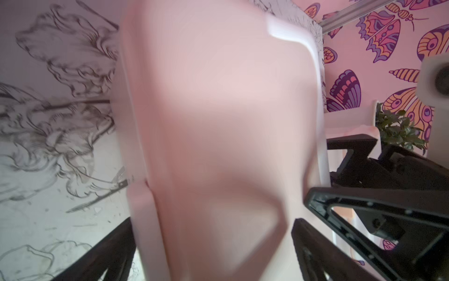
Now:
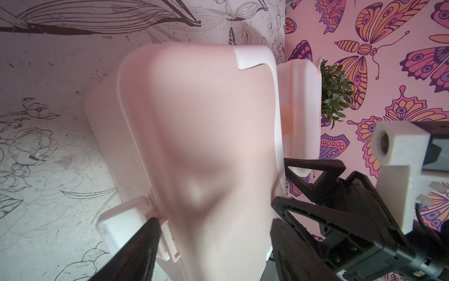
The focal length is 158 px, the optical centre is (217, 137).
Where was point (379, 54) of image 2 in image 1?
out of view
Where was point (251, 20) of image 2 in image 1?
hidden
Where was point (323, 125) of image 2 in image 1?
hidden
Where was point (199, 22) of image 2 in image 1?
hidden
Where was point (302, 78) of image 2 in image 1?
hidden
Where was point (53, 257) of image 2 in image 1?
out of view
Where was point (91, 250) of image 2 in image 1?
out of view
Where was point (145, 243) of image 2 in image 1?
on the gripper
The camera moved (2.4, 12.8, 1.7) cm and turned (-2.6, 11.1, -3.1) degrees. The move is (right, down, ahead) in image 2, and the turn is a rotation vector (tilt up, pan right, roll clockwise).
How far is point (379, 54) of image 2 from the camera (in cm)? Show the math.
Same point in image 1: out of view, so can't triangulate
Estimated depth ≈ 49.2 cm
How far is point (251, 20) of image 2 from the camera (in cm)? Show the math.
Same point in image 1: hidden, so can't triangulate
Estimated depth ≈ 42.3 cm
